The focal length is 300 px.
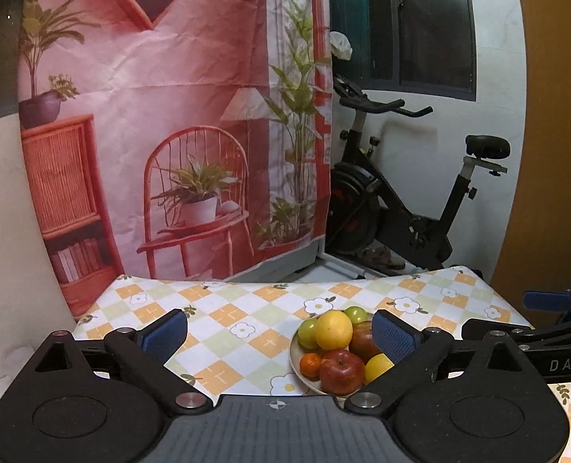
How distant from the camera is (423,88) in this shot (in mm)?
1377

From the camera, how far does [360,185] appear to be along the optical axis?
1.419 meters

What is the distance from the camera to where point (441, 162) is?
1355 mm

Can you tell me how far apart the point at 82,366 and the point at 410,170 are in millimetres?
1654

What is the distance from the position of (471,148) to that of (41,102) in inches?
55.60

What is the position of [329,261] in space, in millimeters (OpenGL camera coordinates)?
(241, -161, -1608)

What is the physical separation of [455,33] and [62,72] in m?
1.707

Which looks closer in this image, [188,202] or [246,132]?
[188,202]

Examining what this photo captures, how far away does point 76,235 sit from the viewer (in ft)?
2.245

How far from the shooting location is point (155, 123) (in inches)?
30.69

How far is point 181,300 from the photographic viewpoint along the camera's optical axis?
0.574 meters

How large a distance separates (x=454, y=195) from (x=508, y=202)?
15.16 inches

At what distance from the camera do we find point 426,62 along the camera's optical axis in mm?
1322

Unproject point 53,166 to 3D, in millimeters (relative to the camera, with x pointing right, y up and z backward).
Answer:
(-600, 177, -587)

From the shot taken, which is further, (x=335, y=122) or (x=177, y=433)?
(x=335, y=122)

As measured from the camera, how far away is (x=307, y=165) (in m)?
1.317

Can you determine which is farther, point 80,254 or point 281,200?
point 281,200

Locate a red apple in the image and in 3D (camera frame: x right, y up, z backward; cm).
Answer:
(342, 371), at (7.3, -17.7, -34.2)
